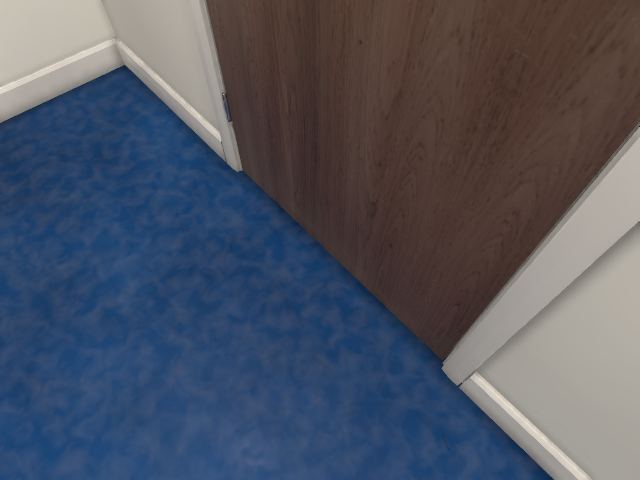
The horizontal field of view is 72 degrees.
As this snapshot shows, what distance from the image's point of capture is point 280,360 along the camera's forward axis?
1.030m

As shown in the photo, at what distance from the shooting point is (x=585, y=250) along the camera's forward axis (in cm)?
50.8

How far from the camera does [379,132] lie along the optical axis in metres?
0.704

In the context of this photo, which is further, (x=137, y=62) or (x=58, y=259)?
(x=137, y=62)

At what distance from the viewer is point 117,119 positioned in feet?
4.761

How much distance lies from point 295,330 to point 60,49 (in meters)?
1.210

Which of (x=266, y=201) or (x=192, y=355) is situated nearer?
(x=192, y=355)

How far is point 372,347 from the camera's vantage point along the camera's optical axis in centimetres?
104.8

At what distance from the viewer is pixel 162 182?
51.62 inches

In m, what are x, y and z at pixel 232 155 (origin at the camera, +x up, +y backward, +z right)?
(0.246, -1.280, -0.255)

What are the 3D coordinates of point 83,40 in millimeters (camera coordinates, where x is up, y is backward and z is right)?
(666, -1464, -789)

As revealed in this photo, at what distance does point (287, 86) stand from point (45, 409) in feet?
2.859

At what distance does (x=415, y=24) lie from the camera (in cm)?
52.7

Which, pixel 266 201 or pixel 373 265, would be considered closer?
pixel 373 265

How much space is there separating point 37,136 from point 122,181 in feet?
1.199

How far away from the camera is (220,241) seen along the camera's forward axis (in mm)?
1203

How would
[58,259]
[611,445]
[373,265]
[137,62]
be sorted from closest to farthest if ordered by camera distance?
[611,445]
[373,265]
[58,259]
[137,62]

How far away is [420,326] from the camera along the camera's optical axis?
1.007m

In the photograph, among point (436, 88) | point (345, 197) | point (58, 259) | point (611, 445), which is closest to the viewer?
point (436, 88)

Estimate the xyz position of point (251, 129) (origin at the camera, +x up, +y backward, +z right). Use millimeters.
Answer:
(276, -1095, -171)

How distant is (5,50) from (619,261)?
64.98 inches

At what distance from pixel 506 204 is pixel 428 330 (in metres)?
0.475

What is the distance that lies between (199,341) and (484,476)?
2.266 ft
